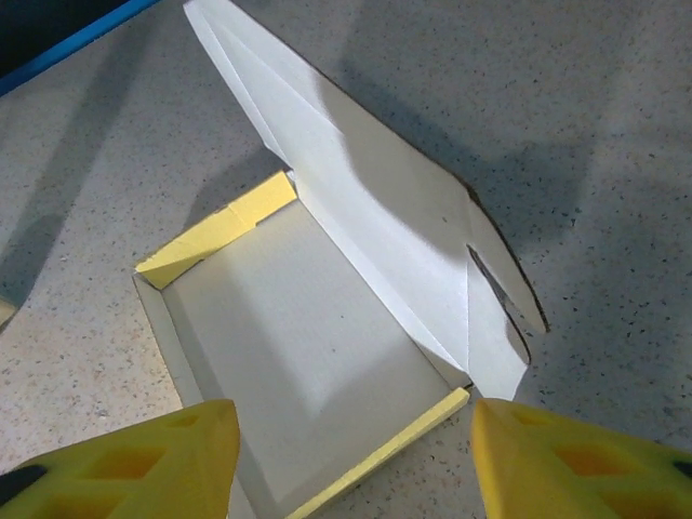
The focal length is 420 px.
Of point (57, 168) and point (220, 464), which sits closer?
point (220, 464)

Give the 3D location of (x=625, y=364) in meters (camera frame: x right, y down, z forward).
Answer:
(0.151, 0.055, 0.228)

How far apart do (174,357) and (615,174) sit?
32.0 cm

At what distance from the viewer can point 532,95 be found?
34.1cm

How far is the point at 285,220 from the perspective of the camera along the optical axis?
1.077 ft

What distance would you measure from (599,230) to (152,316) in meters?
0.299

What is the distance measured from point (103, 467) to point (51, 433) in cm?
27.6

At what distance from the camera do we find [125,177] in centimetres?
39.9

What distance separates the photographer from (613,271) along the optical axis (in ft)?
0.836

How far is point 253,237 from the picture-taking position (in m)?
0.327

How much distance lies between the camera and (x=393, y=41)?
41.7 cm

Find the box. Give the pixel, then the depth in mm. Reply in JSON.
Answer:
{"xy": [302, 357], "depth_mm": 268}

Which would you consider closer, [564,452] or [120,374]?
[564,452]

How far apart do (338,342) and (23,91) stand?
55.2 centimetres

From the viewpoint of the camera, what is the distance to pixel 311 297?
28.9 centimetres

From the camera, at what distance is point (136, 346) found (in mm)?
301

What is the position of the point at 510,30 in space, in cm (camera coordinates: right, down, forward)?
(15.1, -21.5, 38.7)

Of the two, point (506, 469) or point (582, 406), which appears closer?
point (506, 469)
